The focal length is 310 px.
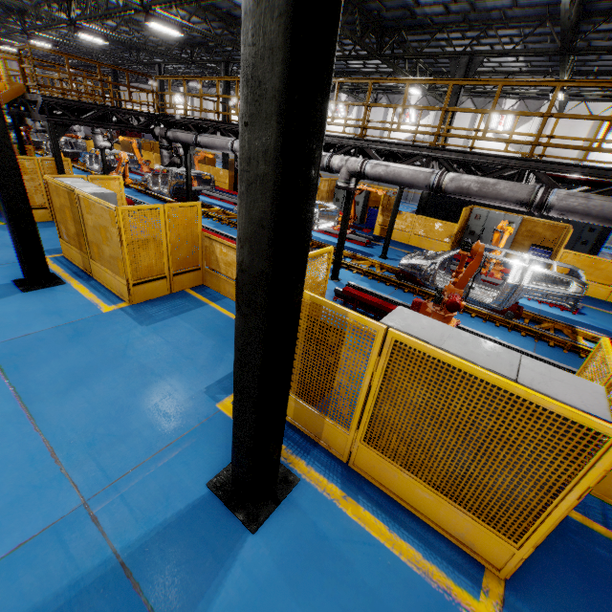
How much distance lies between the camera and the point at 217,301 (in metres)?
7.91

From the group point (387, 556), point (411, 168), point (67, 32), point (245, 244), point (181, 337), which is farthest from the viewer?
point (67, 32)

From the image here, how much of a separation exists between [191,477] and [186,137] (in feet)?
39.4

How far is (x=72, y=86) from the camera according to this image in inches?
425

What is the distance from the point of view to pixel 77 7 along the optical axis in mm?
17719

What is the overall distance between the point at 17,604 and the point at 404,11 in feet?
62.4

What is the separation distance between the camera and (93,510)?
339 centimetres

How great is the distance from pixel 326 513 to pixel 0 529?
135 inches

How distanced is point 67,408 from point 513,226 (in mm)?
12592

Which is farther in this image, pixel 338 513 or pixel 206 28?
pixel 206 28

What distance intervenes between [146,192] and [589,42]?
22413 millimetres

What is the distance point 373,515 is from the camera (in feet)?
12.2

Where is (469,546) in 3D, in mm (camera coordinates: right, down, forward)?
(1855, 2737, 3482)

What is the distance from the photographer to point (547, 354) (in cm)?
770

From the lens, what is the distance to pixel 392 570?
3254mm

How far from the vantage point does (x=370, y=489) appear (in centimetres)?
401

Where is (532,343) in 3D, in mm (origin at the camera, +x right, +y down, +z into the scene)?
(5970, 997, 8078)

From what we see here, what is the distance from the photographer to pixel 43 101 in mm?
10273

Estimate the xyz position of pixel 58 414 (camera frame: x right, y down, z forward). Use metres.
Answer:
(-3.55, 1.56, 4.39)

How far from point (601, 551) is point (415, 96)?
109 ft

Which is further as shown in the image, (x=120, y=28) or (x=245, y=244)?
(x=120, y=28)

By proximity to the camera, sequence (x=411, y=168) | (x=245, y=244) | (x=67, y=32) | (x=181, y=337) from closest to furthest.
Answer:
(x=245, y=244) → (x=181, y=337) → (x=411, y=168) → (x=67, y=32)

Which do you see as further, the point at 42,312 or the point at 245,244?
the point at 42,312
